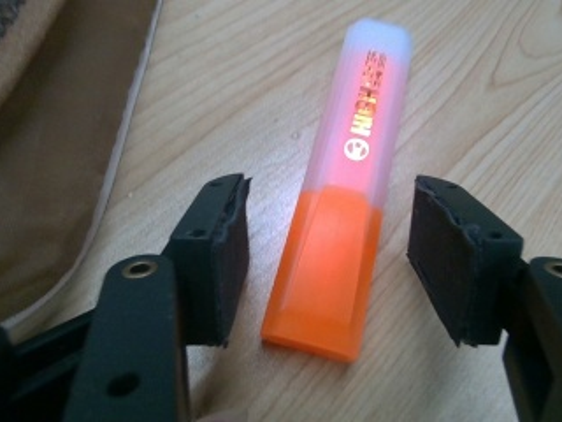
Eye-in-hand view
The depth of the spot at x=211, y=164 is 12 cm.
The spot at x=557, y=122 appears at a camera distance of 14 cm.
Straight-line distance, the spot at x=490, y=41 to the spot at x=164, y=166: 15 cm.
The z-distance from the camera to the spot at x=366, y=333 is 10 cm.
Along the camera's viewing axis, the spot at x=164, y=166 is 12 cm out.
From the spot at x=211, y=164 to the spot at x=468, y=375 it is 10 cm.
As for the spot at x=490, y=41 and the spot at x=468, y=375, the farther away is the spot at x=490, y=41.
